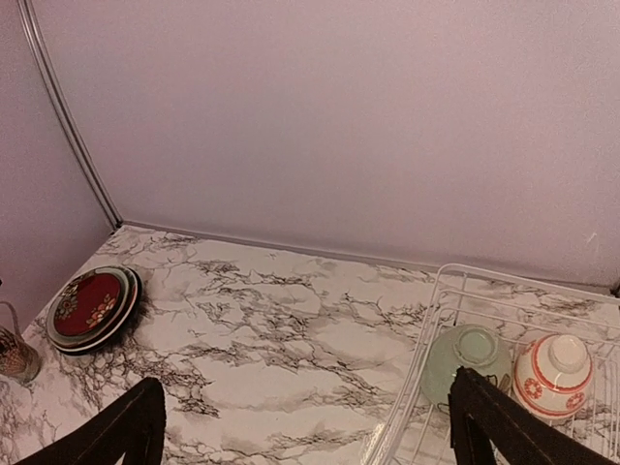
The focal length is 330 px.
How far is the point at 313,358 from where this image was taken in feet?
1.416

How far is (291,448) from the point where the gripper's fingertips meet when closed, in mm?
318

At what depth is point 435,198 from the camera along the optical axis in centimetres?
46.1

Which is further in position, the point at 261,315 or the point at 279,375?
the point at 261,315

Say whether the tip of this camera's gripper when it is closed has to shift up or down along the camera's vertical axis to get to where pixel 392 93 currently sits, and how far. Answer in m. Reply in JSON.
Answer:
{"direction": "up", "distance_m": 0.226}

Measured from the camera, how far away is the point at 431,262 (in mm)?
525

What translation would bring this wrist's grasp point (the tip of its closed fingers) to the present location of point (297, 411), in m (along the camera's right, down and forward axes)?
(-0.006, 0.173, 0.281)

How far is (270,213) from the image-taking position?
61.3 cm

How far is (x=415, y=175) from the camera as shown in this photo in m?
0.452

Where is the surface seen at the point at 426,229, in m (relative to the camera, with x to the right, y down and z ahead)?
(0.196, -0.002, 0.499)

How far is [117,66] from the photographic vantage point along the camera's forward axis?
0.529 m

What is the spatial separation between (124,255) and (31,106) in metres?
0.447

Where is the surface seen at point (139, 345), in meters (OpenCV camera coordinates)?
(-0.272, 0.194, 0.495)

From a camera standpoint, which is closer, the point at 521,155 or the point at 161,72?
the point at 521,155

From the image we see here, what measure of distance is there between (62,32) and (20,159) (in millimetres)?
309

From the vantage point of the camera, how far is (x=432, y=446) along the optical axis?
1.001 feet

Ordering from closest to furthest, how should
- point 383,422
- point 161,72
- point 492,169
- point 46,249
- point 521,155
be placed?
1. point 383,422
2. point 521,155
3. point 492,169
4. point 161,72
5. point 46,249

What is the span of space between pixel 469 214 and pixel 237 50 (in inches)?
16.38

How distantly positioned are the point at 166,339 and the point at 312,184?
13.77 inches

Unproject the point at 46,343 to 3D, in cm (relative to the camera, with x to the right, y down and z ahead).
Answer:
(-52.3, 23.2, 52.0)

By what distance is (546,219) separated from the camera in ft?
1.305

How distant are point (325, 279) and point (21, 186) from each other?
0.731 metres

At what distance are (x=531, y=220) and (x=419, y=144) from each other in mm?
204

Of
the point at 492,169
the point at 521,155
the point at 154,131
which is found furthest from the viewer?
the point at 154,131

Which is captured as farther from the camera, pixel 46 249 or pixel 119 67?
pixel 46 249

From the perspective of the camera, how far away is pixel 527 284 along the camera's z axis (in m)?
0.443

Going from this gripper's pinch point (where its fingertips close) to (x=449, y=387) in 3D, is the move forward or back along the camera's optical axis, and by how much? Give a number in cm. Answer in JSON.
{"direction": "forward", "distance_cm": 21.1}
